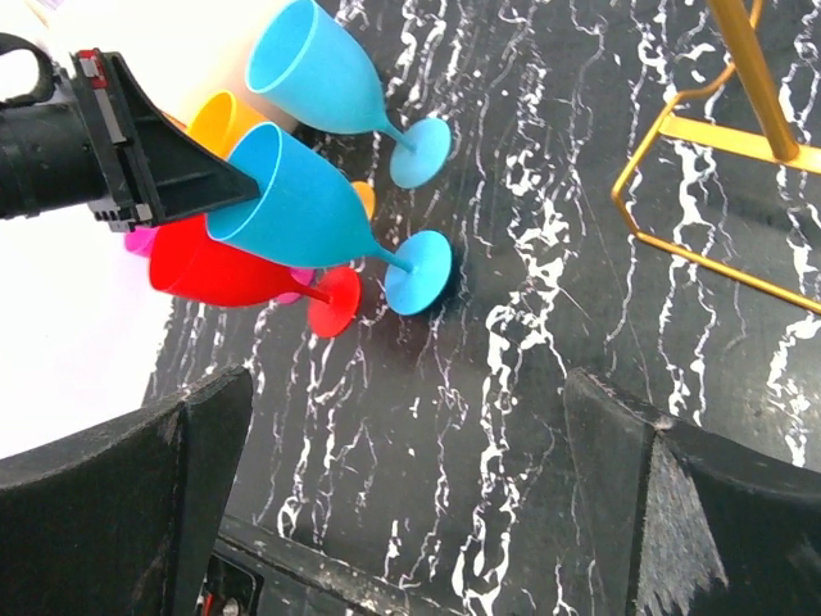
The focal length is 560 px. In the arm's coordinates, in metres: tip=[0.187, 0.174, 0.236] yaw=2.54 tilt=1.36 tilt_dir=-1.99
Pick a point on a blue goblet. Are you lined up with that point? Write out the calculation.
Blue goblet: at (311, 64)
Where the gripper would land if lowered vertically: (683, 471)
Gap right in the picture ≈ -0.154 m
Gap up in the picture ≈ 0.281 m
Picture right, in the arm's axes = (cos(yaw), sin(yaw)) = (cos(2.54), sin(2.54)) = (-0.824, 0.566)
Picture up, in the arm's axes = (-sin(yaw), cos(yaw)) = (-0.566, -0.824)
Move = gap right · picture right + gap up · picture up = -0.154 · (-0.824, 0.566) + 0.281 · (-0.566, -0.824) = (-0.032, -0.319) m
New position = tip + move = (0.187, 0.174) + (-0.032, -0.319) = (0.155, -0.145) m
Distance to move = √((-0.032)² + (-0.319)²) = 0.321 m
Lined up (within 0.02 m)? 0.321 ≥ 0.02, so no
